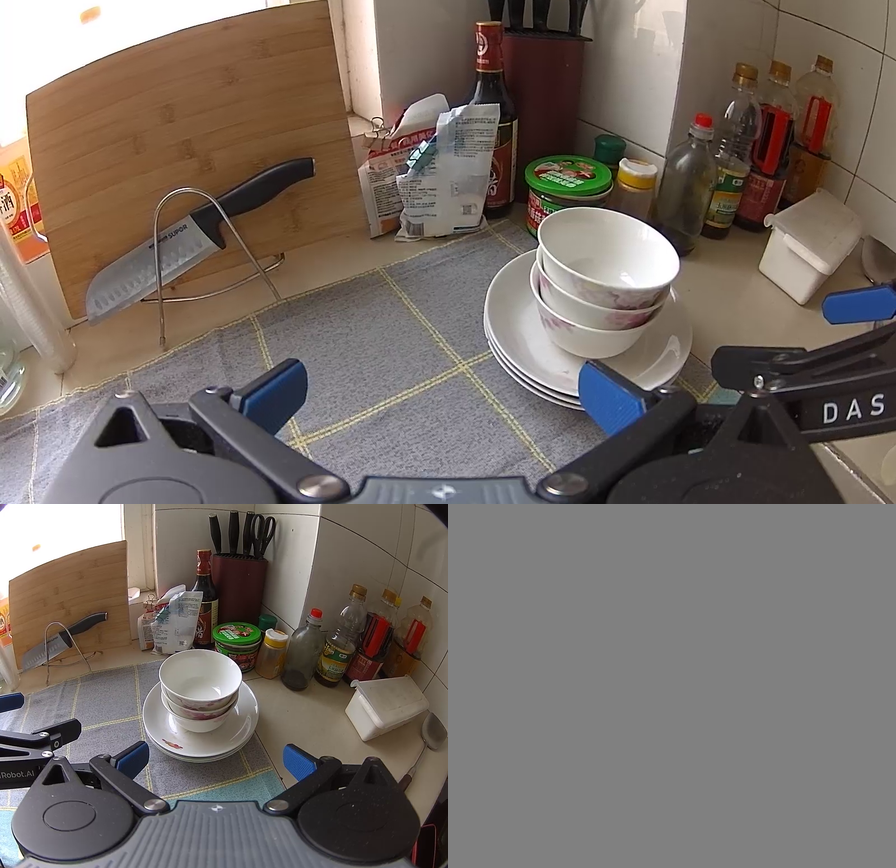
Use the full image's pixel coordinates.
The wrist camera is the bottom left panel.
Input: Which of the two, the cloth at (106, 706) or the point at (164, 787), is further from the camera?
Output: the cloth at (106, 706)
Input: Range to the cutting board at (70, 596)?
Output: roughly 34.6 centimetres
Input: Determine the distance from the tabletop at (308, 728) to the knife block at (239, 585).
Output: roughly 33.7 centimetres
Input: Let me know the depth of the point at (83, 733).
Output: roughly 31.8 centimetres
